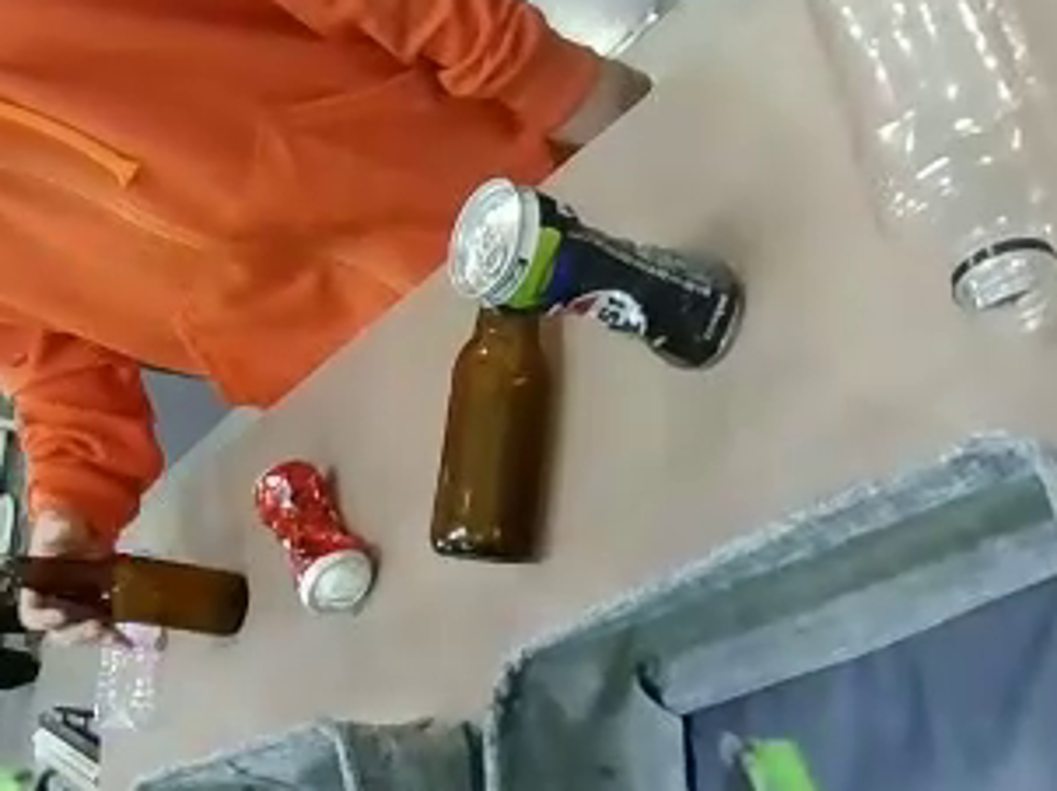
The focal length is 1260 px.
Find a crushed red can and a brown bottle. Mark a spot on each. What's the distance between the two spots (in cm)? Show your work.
Crushed red can: pixel (299, 509), depth: about 86.2 cm
Brown bottle: pixel (498, 379), depth: about 67.5 cm
Gap in the image plane: about 14.3 cm
Depth gap = 86.2 - 67.5 = 18.7 cm
Total distance = sqrt(gap in the image plane^2 + depth gap^2) = sqrt(14.3^2 + 18.7^2) = 23.5 cm
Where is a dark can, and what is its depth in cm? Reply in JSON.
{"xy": [523, 253], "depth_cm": 51.9}
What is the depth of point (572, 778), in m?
0.538
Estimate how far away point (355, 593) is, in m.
0.824
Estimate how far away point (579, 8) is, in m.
2.441
